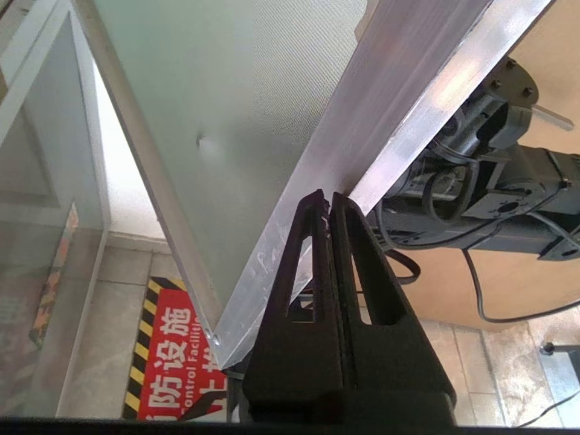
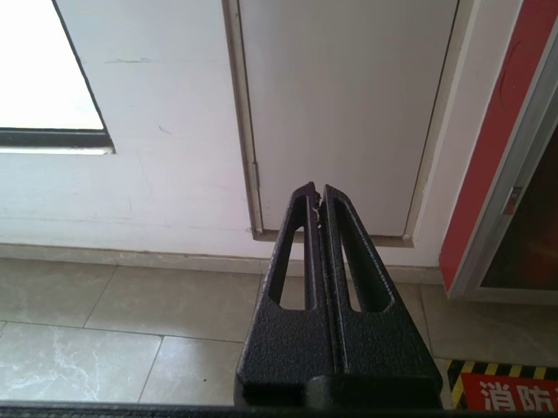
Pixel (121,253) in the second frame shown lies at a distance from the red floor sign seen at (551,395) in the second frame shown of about 149.9 centimeters.
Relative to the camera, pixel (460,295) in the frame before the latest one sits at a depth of 150.6 centimeters.
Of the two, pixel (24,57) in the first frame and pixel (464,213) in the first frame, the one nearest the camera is pixel (464,213) in the first frame.
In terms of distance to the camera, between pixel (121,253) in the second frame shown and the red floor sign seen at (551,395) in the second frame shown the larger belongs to pixel (121,253) in the second frame shown.
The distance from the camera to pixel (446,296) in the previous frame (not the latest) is 151.1 centimeters.
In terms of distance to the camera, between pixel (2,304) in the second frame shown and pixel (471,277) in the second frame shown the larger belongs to pixel (2,304) in the second frame shown.
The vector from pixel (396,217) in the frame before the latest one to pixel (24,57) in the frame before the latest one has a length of 50.3 centimeters.
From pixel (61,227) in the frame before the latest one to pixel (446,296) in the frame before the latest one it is 132.5 centimeters.
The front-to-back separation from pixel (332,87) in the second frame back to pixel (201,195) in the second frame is 24.8 centimeters.
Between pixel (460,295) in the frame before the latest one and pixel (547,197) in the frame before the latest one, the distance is 129.7 centimeters.
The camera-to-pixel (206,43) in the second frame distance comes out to 92.9 centimeters.
